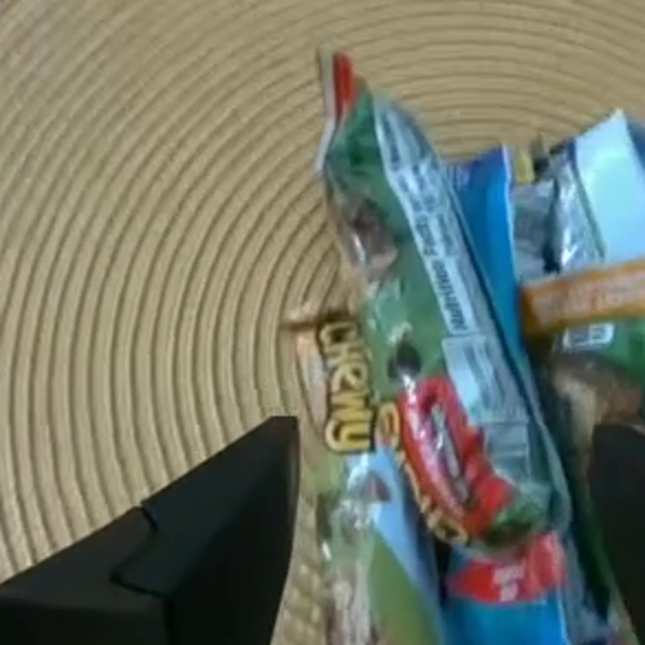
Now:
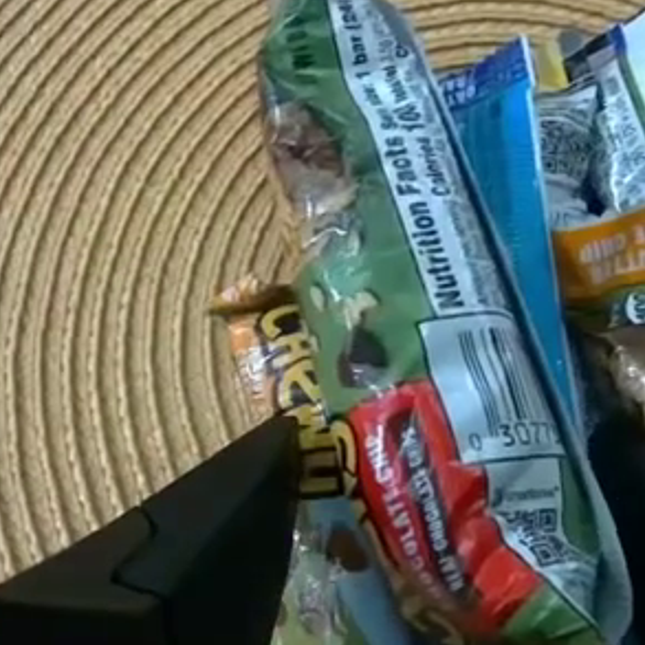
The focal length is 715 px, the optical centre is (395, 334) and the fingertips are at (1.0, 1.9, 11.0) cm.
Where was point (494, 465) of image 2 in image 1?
[488, 427]
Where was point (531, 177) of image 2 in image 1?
[506, 246]
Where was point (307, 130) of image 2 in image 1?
[361, 210]
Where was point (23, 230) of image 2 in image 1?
[136, 264]
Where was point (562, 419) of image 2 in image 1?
[529, 401]
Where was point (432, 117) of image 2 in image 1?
[444, 202]
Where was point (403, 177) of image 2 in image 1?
[427, 243]
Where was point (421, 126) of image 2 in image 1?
[437, 208]
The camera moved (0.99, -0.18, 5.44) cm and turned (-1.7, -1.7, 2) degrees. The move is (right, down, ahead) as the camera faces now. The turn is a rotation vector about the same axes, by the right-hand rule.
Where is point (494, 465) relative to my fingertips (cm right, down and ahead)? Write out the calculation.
Same point in image 1: (488, 427)
Lens distortion: small
With the camera's turn undone = (488, 427) rotated by (1.7, 1.7, -2) degrees = (512, 402)
Disparity in y = 402 - 465 = -63 px
Pixels from centre = 402 - 334 = 68 px
Depth = (focal length · move down - pixels from centre · move ahead) / disparity = (715 · (-0.18) - 68 · 5.44) / (-63) = (-128.7 - 369.92) / (-63) = -498.62 / (-63) = 7.9 cm
Right of the camera = (x - centre x) · depth / focal length = (494 - 395) · 7.9 / 715 = 1.1 cm
Down from the camera = (y - centre y) · depth / focal length = (465 - 334) · 7.9 / 715 = 1.4 cm
Offset = (right, down, depth) - fingertips = (1.1, 1.4, 7.9) - (1.0, 1.9, 11.0) = (0.1, -0.5, -3.1) cm
Between the fingers? maybe
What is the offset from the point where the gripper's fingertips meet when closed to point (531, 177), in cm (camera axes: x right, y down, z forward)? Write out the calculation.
Same point in image 1: (506, 246)
Lens distortion: small
With the camera's turn undone = (506, 246) rotated by (1.7, 1.7, -2) degrees = (525, 220)
Disparity in y = 220 - 177 = 43 px
Pixels from centre = 220 - 334 = -114 px
Depth = (focal length · move down - pixels from centre · move ahead) / disparity = (715 · (-0.18) - (-114) · 5.44) / 43 = (-128.7 - (-620.16)) / 43 = 491.46 / 43 = 11.4 cm
Right of the camera = (x - centre x) · depth / focal length = (531 - 395) · 11.4 / 715 = 2.2 cm
Down from the camera = (y - centre y) · depth / focal length = (177 - 334) · 11.4 / 715 = -2.5 cm
Offset = (right, down, depth) - fingertips = (2.2, -2.5, 11.4) - (1.0, 1.9, 11.0) = (1.2, -4.4, 0.4) cm
Between the fingers? no
